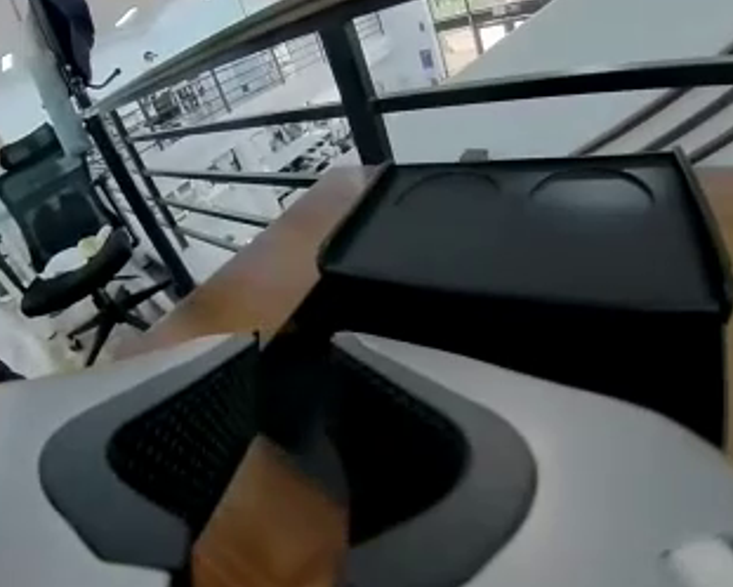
[request] Give me the range from the camera to the container located at column 543, row 239. [metres]
[reply] 0.218
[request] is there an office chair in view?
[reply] yes, on the left
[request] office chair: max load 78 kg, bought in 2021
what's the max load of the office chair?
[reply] 78 kg
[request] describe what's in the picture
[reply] a grey and black gripper points at a black tray-like box on a wooden surface, with dark railings and an office chair in the background.
[request] How far does the camera sit from the spot at column 149, row 380 (metres)?
[reply] 0.070
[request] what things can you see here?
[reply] gripper jaws, a black tray-like box, a wooden surface, metal railings, an office chair
